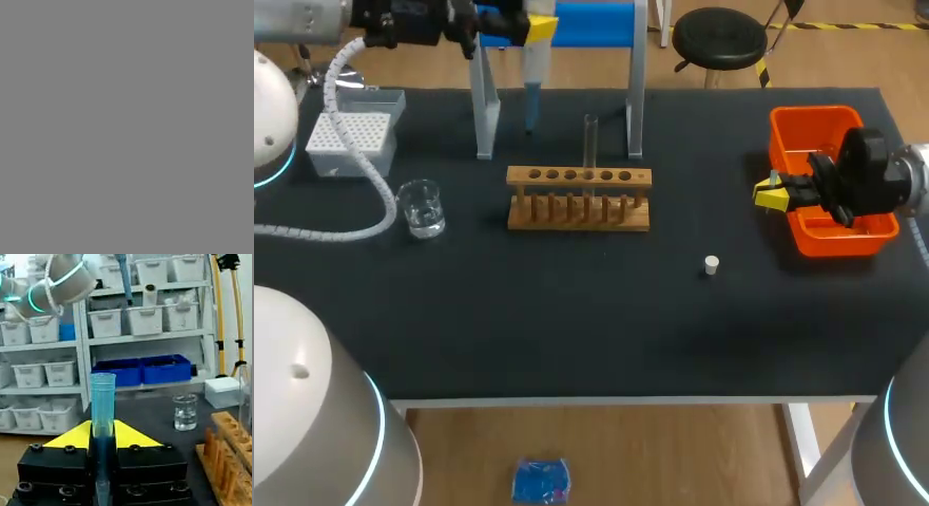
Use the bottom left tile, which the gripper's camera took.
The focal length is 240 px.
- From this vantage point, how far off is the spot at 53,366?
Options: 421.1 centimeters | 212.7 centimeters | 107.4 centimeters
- 212.7 centimeters
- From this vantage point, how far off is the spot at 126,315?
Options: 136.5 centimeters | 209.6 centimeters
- 209.6 centimeters
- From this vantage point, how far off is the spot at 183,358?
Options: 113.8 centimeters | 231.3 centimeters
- 231.3 centimeters
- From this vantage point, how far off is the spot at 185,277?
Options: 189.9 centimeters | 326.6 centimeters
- 189.9 centimeters
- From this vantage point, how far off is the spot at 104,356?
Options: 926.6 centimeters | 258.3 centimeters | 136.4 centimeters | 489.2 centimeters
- 258.3 centimeters
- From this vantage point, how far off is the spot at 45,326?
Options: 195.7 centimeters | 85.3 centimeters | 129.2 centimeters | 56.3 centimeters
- 195.7 centimeters
